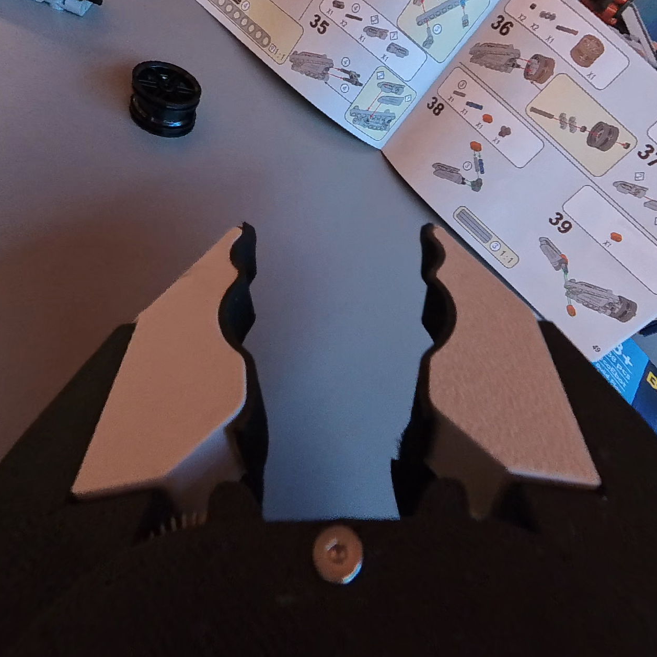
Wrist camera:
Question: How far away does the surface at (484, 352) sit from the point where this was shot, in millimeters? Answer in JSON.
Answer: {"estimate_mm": 84}

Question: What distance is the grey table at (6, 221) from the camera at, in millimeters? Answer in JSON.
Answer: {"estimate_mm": 152}

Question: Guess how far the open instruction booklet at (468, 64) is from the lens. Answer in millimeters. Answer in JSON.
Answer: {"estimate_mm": 215}

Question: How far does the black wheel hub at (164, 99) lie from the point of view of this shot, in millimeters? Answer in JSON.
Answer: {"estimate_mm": 187}

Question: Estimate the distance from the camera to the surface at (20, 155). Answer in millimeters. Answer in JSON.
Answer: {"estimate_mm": 163}

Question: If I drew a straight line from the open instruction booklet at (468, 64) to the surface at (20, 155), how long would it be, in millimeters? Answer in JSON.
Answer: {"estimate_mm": 225}

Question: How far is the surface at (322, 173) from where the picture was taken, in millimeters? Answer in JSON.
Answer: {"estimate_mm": 229}

